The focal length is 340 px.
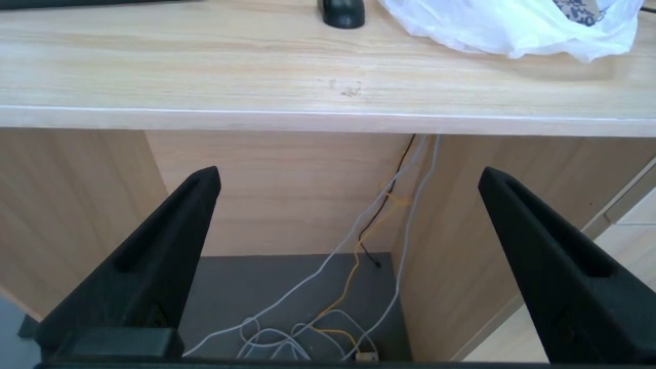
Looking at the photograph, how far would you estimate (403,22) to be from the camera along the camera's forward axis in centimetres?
38.4

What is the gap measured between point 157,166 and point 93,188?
0.292 meters

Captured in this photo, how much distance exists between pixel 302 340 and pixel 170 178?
0.644 metres

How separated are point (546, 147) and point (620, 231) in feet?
0.492

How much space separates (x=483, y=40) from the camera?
1.143ft

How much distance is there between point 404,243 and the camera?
3.687 feet

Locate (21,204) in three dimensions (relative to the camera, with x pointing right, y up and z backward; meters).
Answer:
(-0.422, -0.016, -0.465)

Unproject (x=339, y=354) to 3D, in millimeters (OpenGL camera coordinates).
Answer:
(47, -511, -1063)

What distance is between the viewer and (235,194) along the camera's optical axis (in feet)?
3.292

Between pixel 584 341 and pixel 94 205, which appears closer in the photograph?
pixel 584 341

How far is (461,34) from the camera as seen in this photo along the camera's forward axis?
1.154 ft

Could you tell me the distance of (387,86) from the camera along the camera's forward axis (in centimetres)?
30.6

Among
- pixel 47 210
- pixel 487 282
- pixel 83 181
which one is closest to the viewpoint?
pixel 47 210

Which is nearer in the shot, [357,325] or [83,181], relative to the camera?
[83,181]

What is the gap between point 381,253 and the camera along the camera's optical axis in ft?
4.194

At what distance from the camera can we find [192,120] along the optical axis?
278mm

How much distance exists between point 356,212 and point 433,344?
442 millimetres

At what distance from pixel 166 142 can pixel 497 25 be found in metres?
0.774

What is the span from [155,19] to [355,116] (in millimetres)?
270

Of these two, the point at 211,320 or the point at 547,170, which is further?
the point at 211,320

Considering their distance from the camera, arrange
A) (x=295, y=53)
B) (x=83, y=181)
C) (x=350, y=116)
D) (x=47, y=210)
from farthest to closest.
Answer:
(x=83, y=181) → (x=47, y=210) → (x=295, y=53) → (x=350, y=116)

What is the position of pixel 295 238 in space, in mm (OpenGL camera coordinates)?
(-104, -162, -1190)

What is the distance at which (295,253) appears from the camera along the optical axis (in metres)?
1.262
